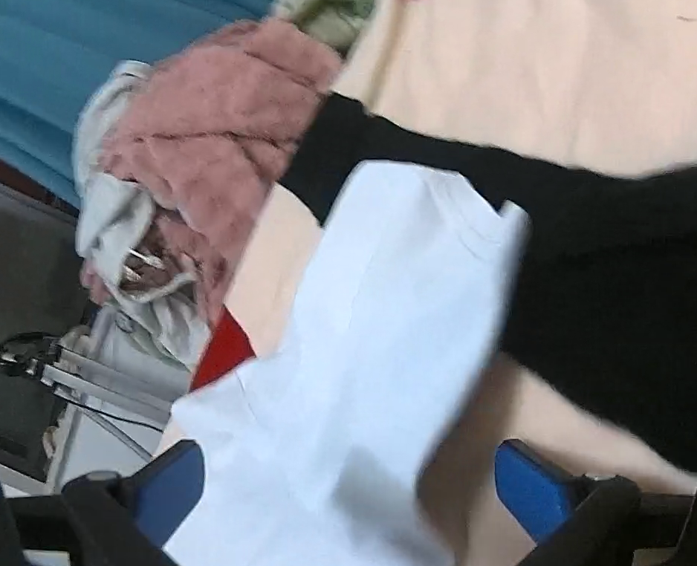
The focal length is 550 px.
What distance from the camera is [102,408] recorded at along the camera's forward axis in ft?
4.817

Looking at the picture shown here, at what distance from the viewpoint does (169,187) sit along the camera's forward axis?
3.257ft

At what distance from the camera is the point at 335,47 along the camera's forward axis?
3.475ft

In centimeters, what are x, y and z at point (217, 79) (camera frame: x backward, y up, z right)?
(-102.2, 40.6, -25.8)

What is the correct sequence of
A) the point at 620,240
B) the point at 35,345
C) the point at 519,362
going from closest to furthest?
the point at 620,240
the point at 519,362
the point at 35,345

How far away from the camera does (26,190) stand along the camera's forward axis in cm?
158.0

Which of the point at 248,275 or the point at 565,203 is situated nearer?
the point at 565,203

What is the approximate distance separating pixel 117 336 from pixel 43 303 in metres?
0.352

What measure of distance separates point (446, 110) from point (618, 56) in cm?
12.8

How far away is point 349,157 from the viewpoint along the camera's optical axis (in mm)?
370

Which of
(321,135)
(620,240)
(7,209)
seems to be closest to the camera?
(620,240)

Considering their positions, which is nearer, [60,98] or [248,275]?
[248,275]

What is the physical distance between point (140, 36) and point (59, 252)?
0.734 meters

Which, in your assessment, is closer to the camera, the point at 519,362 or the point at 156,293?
the point at 519,362

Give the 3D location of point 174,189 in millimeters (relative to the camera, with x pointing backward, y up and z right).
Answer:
(-977, 176, -321)

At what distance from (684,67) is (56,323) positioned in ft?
6.133

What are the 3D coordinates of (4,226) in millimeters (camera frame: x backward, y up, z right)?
(-1571, 205, -1139)

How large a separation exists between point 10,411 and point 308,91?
1512 mm

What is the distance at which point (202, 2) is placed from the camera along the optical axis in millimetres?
1460

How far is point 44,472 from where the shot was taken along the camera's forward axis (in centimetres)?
167.6

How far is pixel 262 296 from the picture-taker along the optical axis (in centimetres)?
42.2

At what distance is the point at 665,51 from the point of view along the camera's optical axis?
0.443ft
